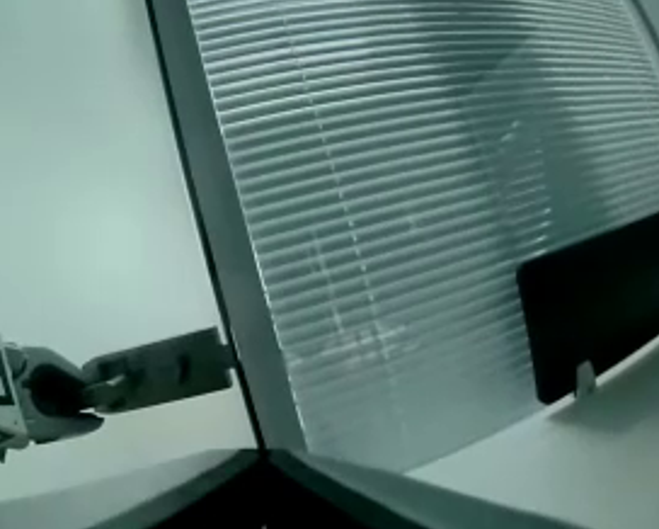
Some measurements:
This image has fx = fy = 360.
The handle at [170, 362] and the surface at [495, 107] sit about 65.4cm from each other.
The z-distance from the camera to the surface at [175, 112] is 47.0cm.
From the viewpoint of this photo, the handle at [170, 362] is 35.3cm away.
